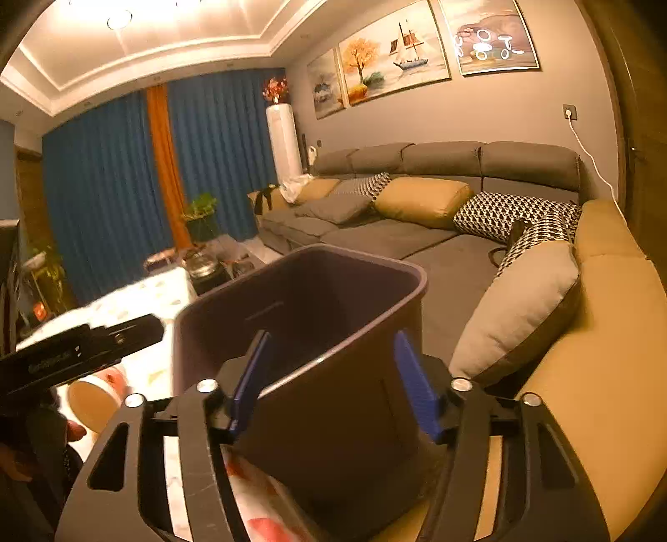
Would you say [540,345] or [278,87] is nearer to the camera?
[540,345]

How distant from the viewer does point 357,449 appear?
205 mm

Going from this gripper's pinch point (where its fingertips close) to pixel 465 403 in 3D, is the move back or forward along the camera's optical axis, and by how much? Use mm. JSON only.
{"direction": "back", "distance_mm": 67}

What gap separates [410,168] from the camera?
169.5 cm

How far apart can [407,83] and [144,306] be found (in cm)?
217.5

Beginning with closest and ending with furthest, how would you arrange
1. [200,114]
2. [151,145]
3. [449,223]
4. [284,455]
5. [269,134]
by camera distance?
[284,455], [449,223], [151,145], [200,114], [269,134]

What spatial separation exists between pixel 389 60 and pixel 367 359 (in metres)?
2.355

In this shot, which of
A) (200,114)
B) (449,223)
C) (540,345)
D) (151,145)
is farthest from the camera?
(200,114)

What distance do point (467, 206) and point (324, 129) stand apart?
2.179 m

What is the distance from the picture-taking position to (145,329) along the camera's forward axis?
0.114 metres

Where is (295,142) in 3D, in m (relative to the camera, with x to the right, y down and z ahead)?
(-0.458, -1.650, 2.966)

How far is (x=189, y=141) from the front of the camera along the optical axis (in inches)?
99.51

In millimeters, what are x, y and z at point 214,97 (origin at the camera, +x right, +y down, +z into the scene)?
(-1511, -2246, 2495)

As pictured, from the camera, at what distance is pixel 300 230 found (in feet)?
5.737

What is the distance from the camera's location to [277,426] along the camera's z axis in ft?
0.475

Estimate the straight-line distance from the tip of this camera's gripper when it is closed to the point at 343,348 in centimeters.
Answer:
2.9

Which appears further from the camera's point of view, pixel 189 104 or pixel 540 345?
pixel 189 104

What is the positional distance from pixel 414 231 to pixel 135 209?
303.9 cm

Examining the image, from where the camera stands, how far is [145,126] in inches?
84.13

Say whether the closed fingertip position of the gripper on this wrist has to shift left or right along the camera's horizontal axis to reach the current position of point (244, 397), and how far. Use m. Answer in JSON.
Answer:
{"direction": "left", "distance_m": 0.029}

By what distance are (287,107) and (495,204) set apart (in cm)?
282.2

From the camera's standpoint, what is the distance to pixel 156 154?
7.679 ft

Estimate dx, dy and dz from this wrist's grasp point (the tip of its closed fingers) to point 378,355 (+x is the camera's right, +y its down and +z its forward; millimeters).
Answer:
(33, 24, 52)

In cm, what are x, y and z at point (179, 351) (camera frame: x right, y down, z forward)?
(-14.5, 7.5, 20.7)

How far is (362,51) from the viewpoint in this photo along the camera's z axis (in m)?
1.726

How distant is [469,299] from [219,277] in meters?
0.911
